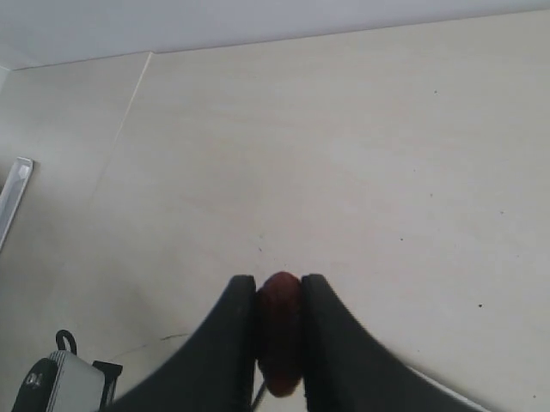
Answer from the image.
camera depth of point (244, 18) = 0.502 m.
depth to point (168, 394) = 0.065 m.
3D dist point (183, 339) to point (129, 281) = 0.155 m.
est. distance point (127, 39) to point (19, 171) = 0.610 m.
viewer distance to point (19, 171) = 1.146 m.
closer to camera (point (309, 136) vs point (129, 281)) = Point (309, 136).
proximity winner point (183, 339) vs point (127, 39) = Point (183, 339).
